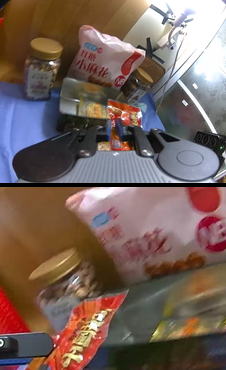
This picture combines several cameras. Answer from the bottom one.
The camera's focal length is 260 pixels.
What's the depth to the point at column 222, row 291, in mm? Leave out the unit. 234
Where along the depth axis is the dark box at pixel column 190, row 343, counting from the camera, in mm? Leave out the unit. 203
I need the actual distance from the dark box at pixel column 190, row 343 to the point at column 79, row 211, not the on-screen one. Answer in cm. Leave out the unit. 25.4
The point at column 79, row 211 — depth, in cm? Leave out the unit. 37.1
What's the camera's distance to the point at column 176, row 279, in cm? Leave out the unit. 30.5
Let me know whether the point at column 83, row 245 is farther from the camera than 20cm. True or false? true
